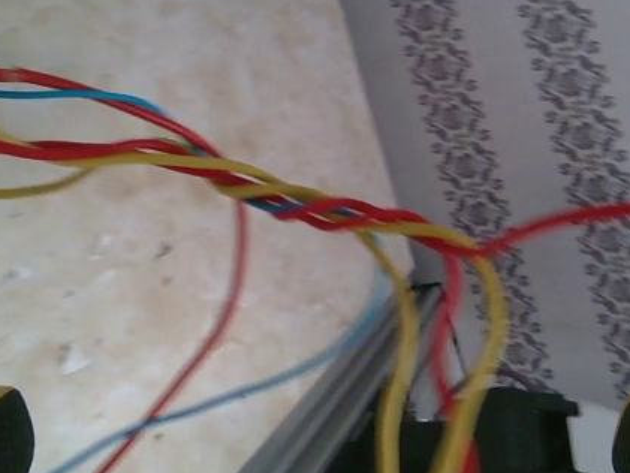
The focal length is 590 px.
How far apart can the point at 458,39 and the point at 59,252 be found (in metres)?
0.542

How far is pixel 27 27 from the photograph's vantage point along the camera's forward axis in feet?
0.849

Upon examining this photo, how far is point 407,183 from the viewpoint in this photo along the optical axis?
0.723 metres

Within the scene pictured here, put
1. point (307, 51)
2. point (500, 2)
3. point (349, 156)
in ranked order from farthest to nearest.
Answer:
point (500, 2)
point (349, 156)
point (307, 51)

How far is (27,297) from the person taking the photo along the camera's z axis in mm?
235

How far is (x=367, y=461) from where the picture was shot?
1.441 feet

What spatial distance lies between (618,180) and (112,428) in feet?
1.886

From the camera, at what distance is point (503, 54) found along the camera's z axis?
0.644 meters

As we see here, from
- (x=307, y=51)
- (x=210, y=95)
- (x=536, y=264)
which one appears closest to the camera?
(x=210, y=95)

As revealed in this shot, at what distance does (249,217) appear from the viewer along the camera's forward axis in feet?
1.278

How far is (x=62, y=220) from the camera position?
25.7cm

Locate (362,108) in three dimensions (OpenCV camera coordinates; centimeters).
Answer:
(5.1, -13.7, 62.5)

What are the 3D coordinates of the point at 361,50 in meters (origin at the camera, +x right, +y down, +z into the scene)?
(0.057, -0.227, 0.705)

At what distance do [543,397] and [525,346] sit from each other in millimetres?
330

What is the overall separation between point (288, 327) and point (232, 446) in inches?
3.84

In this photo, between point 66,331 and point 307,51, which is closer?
point 66,331

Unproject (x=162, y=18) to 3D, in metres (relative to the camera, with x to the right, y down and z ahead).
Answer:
(-0.092, -0.131, 0.347)

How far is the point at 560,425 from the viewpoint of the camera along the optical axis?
391 mm

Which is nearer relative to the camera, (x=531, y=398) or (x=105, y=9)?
(x=105, y=9)

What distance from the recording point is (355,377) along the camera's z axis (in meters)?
0.482

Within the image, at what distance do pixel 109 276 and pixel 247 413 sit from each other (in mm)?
125

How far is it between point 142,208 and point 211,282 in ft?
0.205
